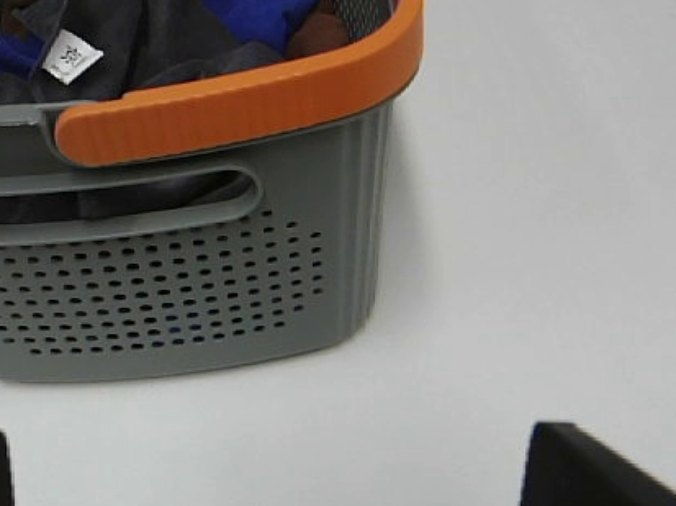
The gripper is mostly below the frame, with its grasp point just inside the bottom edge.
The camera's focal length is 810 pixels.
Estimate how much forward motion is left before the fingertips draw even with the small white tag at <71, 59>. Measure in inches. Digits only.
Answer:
13.8
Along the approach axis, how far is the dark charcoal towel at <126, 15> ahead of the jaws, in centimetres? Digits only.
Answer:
39.1
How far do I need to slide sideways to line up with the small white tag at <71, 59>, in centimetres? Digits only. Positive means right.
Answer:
-10.0
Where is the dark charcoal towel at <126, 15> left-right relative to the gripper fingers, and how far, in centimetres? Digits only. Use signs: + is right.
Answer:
-7.5
